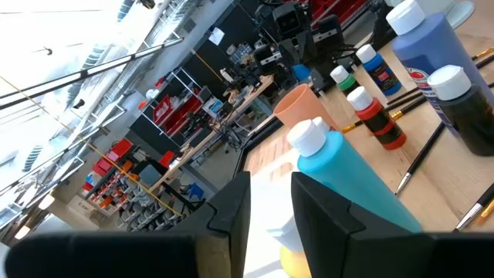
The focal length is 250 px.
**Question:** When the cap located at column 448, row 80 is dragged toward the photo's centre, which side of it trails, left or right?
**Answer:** Right.

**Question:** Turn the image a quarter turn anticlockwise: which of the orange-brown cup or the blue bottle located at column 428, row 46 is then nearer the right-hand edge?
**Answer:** The orange-brown cup.

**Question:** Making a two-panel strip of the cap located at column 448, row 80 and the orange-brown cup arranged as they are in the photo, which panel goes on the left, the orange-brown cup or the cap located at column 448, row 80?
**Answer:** The orange-brown cup.

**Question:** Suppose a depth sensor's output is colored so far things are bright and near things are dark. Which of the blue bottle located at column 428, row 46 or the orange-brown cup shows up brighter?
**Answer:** The orange-brown cup.

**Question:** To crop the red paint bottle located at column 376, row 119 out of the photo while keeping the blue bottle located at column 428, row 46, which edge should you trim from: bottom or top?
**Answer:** Bottom.

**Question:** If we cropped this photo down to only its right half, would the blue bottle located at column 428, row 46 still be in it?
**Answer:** Yes.

